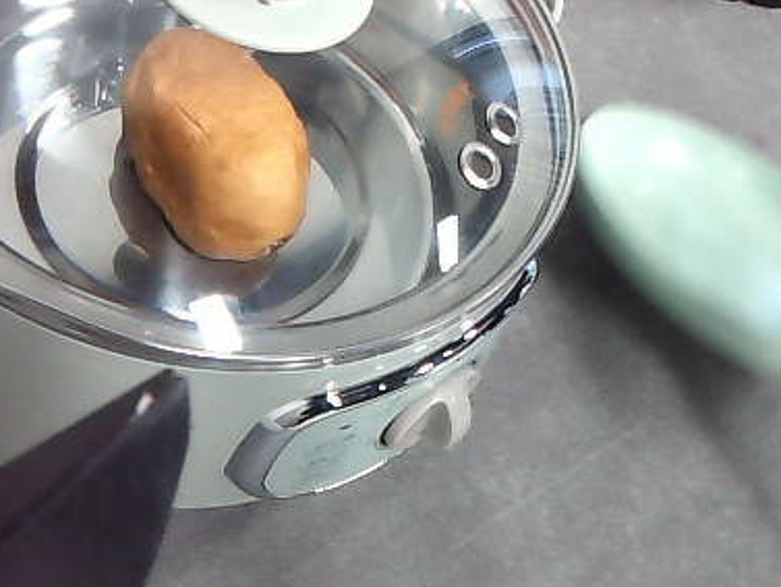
Test: the potato width greater than 5 cm?
yes
Compute the depth of the potato in camera coordinates. Give it in centimetres.
33 cm
Need depth of the green plate from the camera. Give it in centimetres.
50 cm
What's the straight distance from the potato at [212, 127] over to the green plate at [740, 252] (centimetres)?
29 cm
